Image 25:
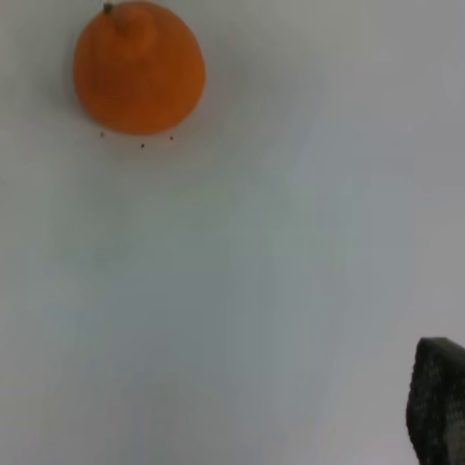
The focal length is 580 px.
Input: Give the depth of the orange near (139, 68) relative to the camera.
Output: 35 centimetres.
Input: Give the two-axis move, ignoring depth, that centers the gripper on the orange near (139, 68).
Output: 2 centimetres to the left and 3 centimetres up.
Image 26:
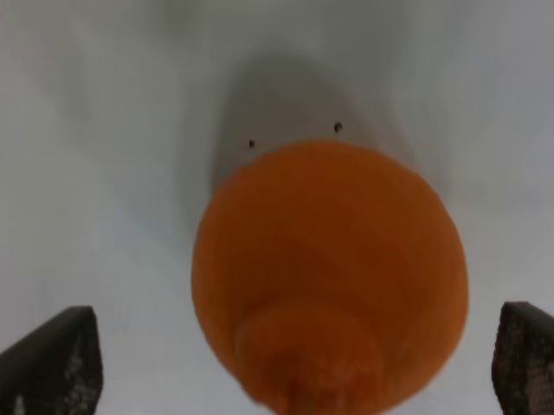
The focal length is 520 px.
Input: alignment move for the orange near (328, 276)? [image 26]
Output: 1 centimetre to the right and 1 centimetre up.
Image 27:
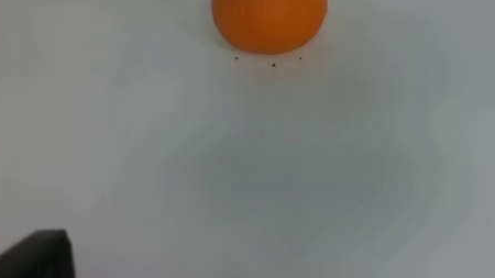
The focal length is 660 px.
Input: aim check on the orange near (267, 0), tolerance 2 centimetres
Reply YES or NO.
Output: NO.
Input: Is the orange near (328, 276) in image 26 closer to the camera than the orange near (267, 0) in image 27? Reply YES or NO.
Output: YES.
